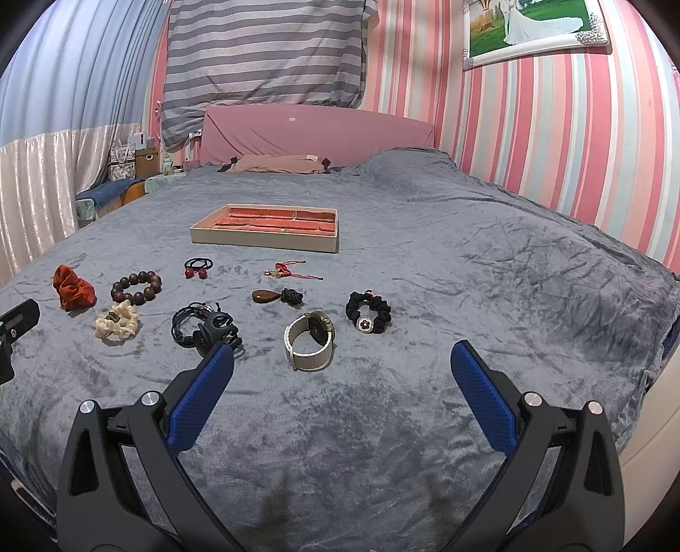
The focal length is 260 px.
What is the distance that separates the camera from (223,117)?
5.738ft

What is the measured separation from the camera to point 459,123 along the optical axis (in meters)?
1.64

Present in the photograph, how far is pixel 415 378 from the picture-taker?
26.2 cm

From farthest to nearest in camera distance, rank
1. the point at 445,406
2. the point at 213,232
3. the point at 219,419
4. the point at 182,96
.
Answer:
the point at 182,96 → the point at 213,232 → the point at 445,406 → the point at 219,419

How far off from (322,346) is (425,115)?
7.935ft

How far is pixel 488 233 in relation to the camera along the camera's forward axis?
0.59m

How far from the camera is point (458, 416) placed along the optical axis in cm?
21.4

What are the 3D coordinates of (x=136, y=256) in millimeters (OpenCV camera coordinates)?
(-432, -30, 435)

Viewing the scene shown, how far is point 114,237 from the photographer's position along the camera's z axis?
0.50m

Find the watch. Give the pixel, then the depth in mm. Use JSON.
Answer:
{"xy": [309, 340], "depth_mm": 309}

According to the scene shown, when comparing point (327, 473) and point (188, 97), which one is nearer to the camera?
point (327, 473)

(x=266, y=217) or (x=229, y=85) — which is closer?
(x=266, y=217)

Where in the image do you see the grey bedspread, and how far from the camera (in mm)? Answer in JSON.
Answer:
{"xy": [489, 272], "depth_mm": 477}

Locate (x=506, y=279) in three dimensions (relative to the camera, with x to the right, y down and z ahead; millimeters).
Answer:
(333, 19, 451)

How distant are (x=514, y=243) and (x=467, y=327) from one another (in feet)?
1.04

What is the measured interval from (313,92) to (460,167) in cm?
132.9

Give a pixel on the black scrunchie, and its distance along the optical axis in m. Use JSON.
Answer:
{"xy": [368, 312], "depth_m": 0.368}

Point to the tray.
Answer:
[268,229]

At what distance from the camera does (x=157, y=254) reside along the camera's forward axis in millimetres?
454

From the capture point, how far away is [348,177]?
1.65m

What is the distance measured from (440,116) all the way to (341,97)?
2.870ft
